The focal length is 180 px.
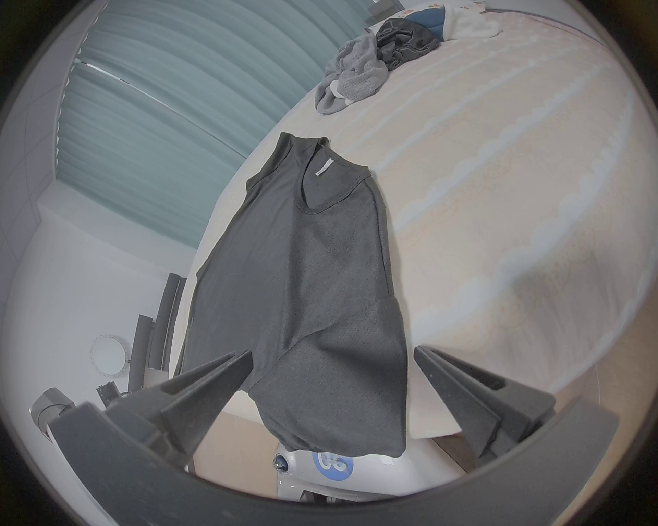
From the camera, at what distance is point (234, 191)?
76.0 cm

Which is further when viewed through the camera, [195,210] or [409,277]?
[195,210]

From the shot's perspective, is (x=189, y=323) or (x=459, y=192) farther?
(x=189, y=323)

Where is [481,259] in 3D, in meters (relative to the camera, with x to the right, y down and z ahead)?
(0.091, -0.002, 0.085)

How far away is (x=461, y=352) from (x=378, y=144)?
22.1 cm

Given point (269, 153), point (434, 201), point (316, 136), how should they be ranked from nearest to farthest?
point (434, 201) < point (316, 136) < point (269, 153)

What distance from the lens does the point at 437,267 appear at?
4.03 inches

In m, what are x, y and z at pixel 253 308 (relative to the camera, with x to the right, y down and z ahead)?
(-0.101, 0.062, 0.223)

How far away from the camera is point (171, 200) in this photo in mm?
1561

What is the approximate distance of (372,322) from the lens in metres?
0.110

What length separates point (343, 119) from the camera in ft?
0.918

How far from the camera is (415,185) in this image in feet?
0.440

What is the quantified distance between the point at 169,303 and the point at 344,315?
8.290 feet

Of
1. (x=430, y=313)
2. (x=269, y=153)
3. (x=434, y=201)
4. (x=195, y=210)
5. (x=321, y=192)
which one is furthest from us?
(x=195, y=210)

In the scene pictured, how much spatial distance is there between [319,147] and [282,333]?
28.3 centimetres

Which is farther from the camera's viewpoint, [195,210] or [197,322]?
[195,210]

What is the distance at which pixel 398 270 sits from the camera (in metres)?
0.119

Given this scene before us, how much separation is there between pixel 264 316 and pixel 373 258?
147 mm

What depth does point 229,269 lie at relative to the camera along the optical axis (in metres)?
0.341

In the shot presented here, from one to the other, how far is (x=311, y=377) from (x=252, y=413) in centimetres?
13.6

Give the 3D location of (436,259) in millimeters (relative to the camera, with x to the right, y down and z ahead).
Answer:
(70, -2, 104)

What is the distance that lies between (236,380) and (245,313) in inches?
6.96

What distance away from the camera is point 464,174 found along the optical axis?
0.107 metres
